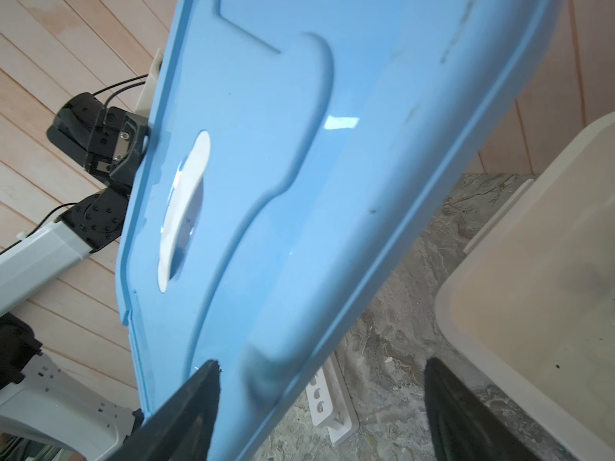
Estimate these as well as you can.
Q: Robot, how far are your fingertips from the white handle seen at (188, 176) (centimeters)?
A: Close to 14.2 centimeters.
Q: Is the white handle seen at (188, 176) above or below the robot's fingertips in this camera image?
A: In the camera image, the white handle seen at (188, 176) is above the robot's fingertips.
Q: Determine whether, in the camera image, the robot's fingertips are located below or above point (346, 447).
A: The robot's fingertips appear above point (346, 447) in the camera image.
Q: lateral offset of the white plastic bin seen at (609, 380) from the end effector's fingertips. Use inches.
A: Estimate: 10.6 inches right.
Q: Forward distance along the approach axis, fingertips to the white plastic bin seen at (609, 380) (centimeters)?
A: 8.8 centimeters in the pointing direction.
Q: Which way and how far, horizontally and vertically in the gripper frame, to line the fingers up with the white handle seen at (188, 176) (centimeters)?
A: It's 8.5 centimeters left and 3.8 centimeters up in the gripper's frame.
